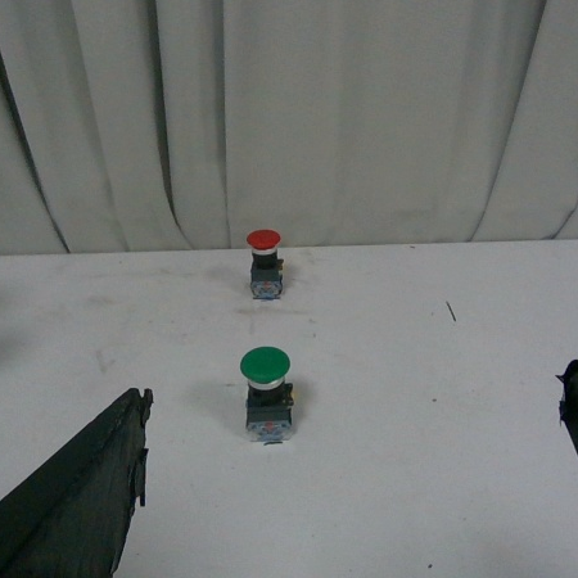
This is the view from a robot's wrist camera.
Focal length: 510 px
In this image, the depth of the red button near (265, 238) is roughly 58.1 cm.
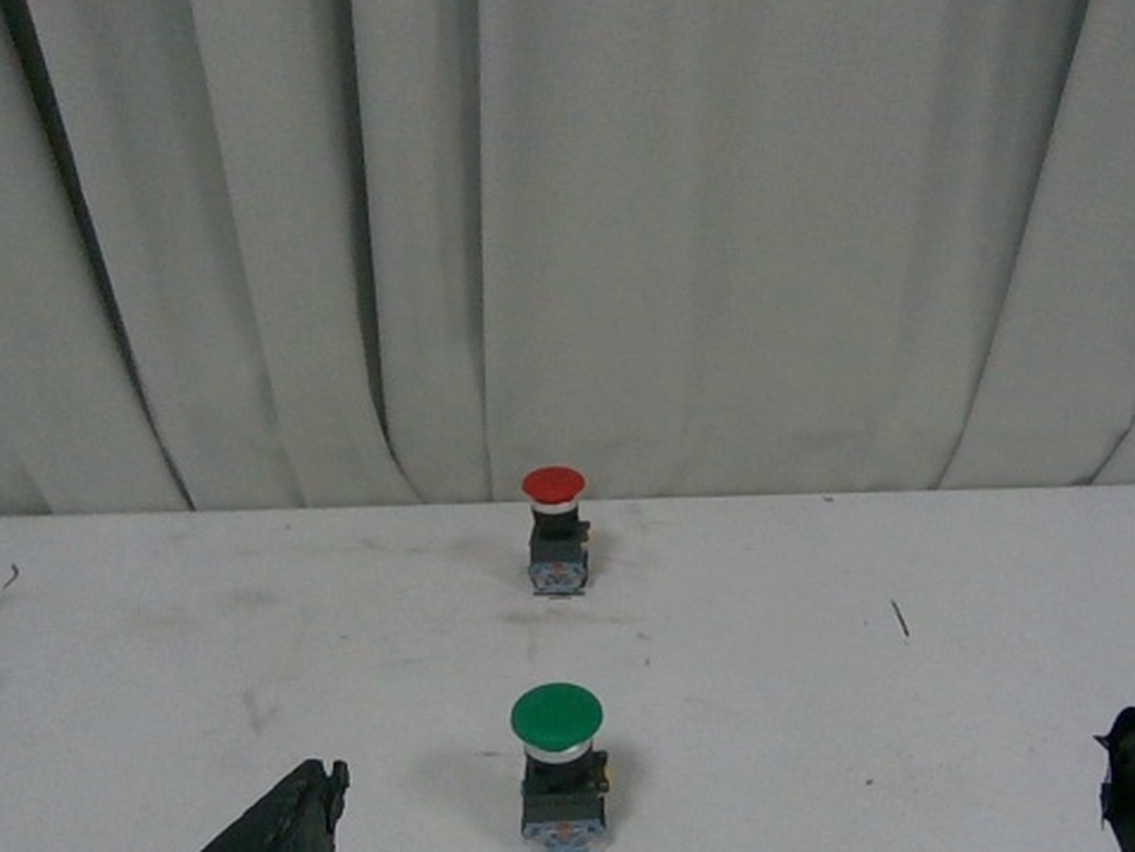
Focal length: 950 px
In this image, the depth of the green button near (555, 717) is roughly 39.7 cm.
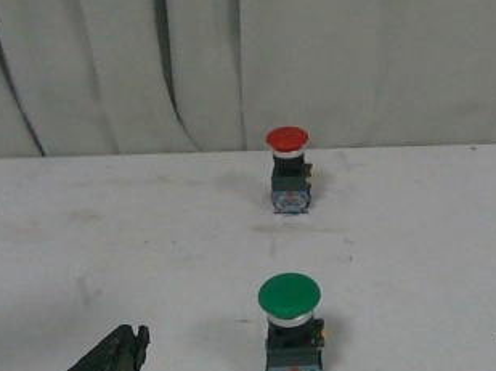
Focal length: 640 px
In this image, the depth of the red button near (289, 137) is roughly 58.2 cm.
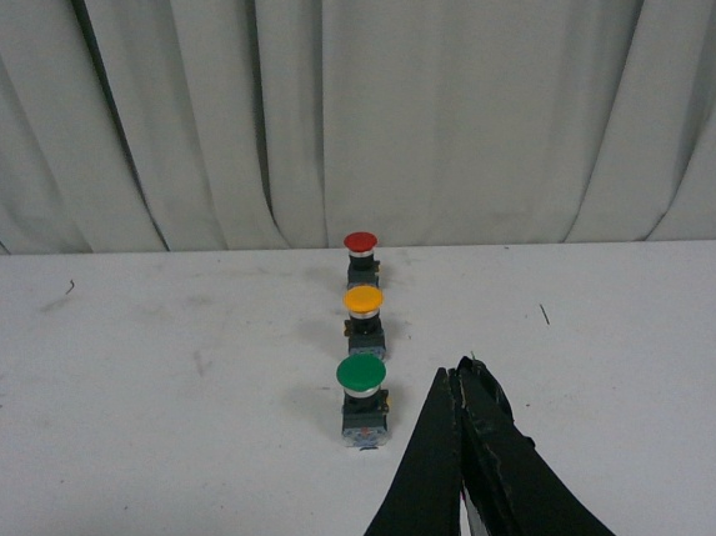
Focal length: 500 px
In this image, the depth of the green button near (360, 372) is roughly 38.9 cm.
